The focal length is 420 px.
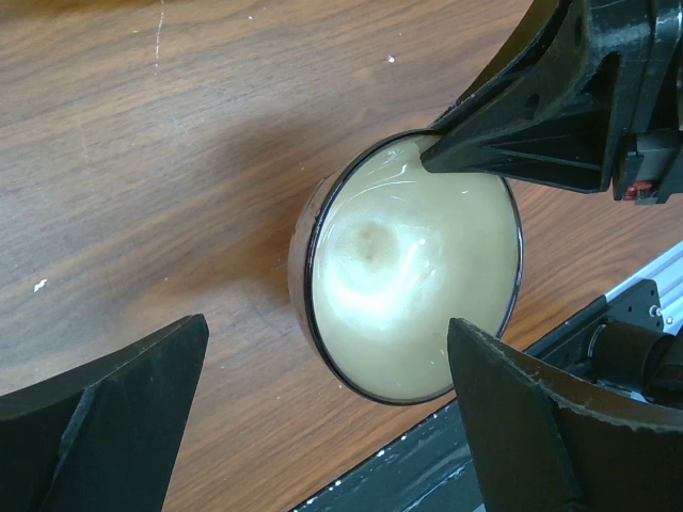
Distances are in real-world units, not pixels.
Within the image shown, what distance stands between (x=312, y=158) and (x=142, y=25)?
128 millimetres

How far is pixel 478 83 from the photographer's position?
0.166 meters

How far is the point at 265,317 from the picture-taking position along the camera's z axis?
0.293m

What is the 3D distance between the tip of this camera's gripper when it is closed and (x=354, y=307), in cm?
8.6

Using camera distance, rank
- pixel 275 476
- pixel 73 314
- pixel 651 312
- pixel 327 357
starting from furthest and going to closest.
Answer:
pixel 651 312 > pixel 275 476 > pixel 73 314 > pixel 327 357

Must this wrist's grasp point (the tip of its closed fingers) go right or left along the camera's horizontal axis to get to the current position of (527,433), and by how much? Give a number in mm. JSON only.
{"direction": "right", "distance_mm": 45}

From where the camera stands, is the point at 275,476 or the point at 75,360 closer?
the point at 75,360

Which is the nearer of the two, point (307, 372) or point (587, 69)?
point (587, 69)

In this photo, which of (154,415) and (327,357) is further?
(327,357)

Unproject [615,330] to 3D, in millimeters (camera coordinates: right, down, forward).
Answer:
(266, 70, 411)

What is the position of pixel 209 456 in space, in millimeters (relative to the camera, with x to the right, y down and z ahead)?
(-97, 137, 287)

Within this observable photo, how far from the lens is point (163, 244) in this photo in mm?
261

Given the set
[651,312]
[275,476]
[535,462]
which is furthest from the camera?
[651,312]

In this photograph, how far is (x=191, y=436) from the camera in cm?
28.1

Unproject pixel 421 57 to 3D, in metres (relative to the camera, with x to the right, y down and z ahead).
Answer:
(0.056, -0.157, 0.320)

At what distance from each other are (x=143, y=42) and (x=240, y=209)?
11.3 centimetres

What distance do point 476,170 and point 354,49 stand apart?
0.520 ft

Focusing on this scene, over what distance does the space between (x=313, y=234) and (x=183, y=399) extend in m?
0.074

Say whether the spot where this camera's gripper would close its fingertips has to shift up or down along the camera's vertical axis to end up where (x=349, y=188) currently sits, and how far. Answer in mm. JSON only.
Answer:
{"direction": "up", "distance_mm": 61}

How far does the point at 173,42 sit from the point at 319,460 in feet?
1.016

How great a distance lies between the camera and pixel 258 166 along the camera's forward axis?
0.280 m

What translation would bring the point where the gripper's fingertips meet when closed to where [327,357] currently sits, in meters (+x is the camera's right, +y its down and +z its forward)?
(-0.001, 0.016, 0.024)

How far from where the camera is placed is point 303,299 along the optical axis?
0.165 m

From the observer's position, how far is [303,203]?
0.295m

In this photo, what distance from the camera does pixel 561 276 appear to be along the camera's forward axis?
0.411 m

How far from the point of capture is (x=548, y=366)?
0.100 m

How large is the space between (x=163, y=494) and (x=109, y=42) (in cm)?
24.3
